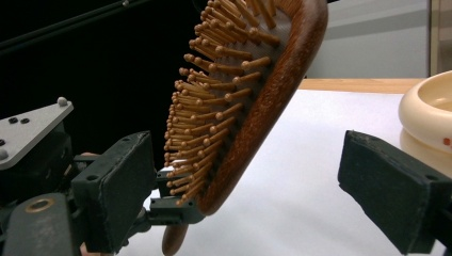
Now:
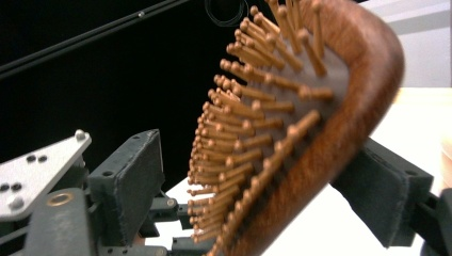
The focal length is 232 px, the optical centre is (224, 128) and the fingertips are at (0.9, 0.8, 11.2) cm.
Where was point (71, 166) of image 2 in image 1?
[53, 130]
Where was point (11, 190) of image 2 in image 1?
out of view
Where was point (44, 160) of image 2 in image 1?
[26, 122]
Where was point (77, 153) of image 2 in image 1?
[59, 117]
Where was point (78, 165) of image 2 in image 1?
[59, 131]
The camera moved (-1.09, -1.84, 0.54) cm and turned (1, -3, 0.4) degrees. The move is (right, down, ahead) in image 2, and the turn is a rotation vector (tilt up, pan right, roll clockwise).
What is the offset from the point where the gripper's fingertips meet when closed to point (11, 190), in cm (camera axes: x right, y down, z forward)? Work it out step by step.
In image 1: out of view, so can't triangulate
Estimated depth: about 12.4 cm
Right of the camera = (x - centre x) * depth / focal length = (11 - 224) * 12.4 / 232 = -11.4 cm
Down from the camera = (y - centre y) * depth / focal length = (190 - 128) * 12.4 / 232 = 3.3 cm
Offset = (right, down, depth) - fingertips = (-11.4, 3.3, 12.4) - (0.9, 0.8, 11.2) = (-12.3, 2.5, 1.2) cm
Between the fingers? no
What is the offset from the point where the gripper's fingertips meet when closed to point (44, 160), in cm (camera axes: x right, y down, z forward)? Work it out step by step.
In image 1: (26, 122)
Lens distortion: small
With the camera's turn undone = (26, 122) rotated by (-1, 3, -0.4) degrees = (46, 127)
Shift in y = 127 - 160 = -33 px
Pixels from centre = 127 - 128 = -1 px
Depth = (focal length * move down - pixels from centre * move ahead) / shift = (232 * (-1.84) - (-1) * 0.54) / (-33) = (-426.88 - (-0.54)) / (-33) = -426.34 / (-33) = 12.9 cm
Right of the camera: about -10.2 cm
Down from the camera: about 1.8 cm
Offset = (right, down, depth) - fingertips = (-10.2, 1.8, 12.9) - (0.9, 0.8, 11.2) = (-11.1, 1.0, 1.7) cm
Between the fingers? no
